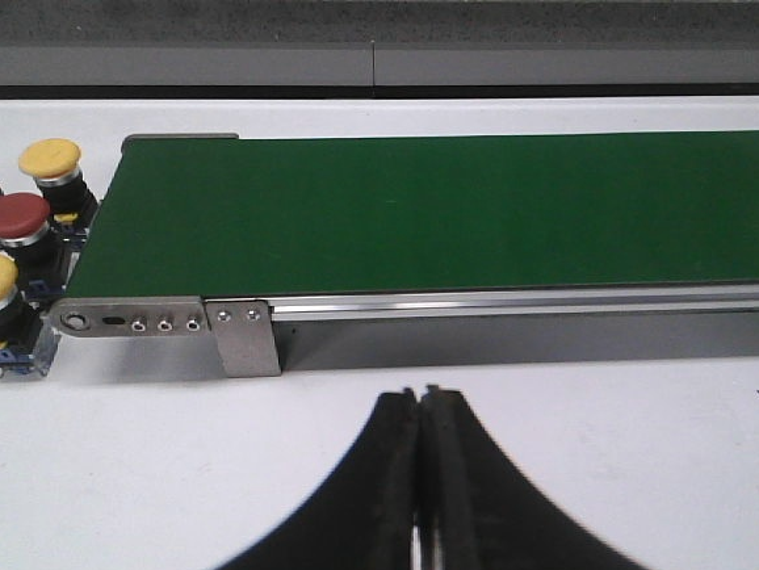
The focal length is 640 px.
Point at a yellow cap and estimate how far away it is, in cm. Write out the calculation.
Position in the image: (47, 158)
Opposite edges: (20, 158), (79, 158)
Span in pixels = 79 - 20 = 59 px
Actual span ~ 3.7 cm
Distance = focal length * actual span / span in pixels = 640 * 3.7 / 59 = 40.1 cm
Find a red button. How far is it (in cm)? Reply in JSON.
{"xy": [21, 210], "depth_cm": 38.4}
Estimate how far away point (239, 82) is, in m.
0.609
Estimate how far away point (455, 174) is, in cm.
43.3
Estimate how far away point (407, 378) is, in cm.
40.0
